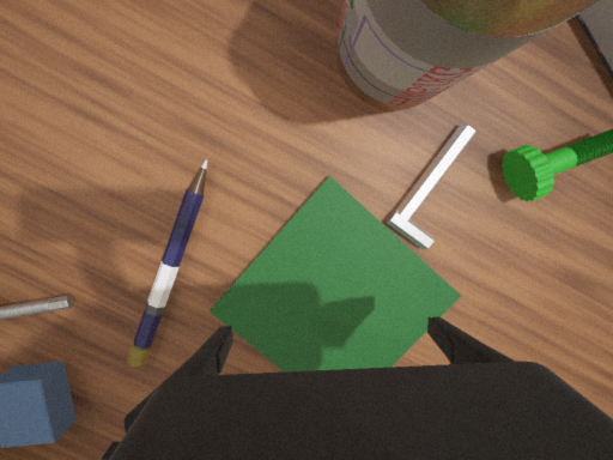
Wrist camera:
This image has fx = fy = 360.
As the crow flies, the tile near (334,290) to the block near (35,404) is 7 inches.
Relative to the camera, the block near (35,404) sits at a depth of 8 inches.
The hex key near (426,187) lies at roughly 8 inches from the camera.
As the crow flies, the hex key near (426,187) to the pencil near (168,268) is 6 inches.
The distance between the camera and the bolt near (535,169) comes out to 7 inches.
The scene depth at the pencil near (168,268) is 8 inches.
